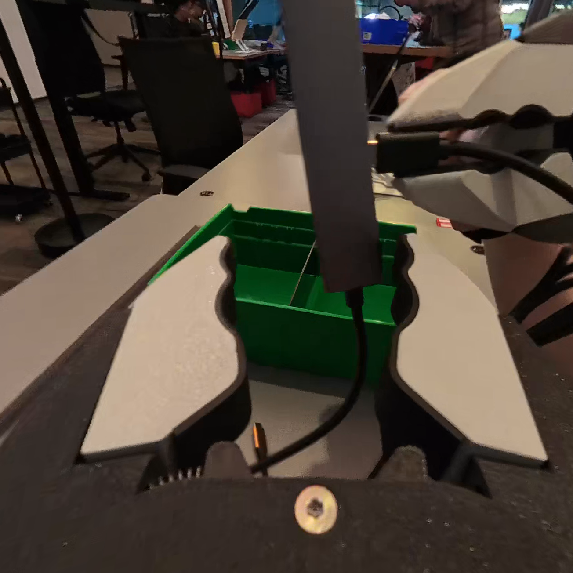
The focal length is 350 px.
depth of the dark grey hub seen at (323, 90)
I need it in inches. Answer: The dark grey hub seen at (323, 90) lies at roughly 3.9 inches from the camera.
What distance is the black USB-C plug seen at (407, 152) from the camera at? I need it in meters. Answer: The distance from the camera to the black USB-C plug seen at (407, 152) is 0.106 meters.
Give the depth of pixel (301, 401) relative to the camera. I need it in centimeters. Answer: In this image, the depth of pixel (301, 401) is roughly 38.2 centimeters.
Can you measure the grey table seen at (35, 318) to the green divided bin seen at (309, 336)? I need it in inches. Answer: The grey table seen at (35, 318) and the green divided bin seen at (309, 336) are 14.4 inches apart.
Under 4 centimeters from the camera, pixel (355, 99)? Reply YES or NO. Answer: NO
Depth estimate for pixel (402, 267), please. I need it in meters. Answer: From the viewpoint of this photo, pixel (402, 267) is 0.115 meters away.
